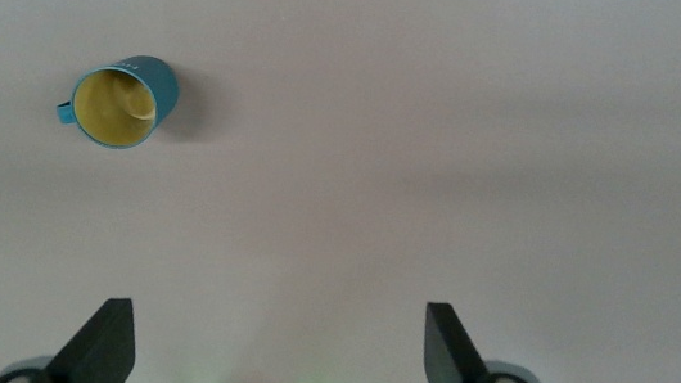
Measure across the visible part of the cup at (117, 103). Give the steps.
Real span ≈ 11.0 cm
Edges: (89, 136), (158, 57)
Apparent span = √((158 − 89)² + (136 − 57)²) = 105 px
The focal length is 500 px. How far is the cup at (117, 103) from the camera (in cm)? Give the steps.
Distance = focal length × real span ÷ apparent span = 500 × 11.0 ÷ 105 = 52.4 cm
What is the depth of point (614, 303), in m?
0.657
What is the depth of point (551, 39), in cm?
55.3
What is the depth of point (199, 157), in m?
0.591
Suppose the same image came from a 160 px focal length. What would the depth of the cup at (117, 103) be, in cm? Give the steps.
Distance = focal length × real span ÷ apparent span = 160 × 11.0 ÷ 105 = 16.8 cm
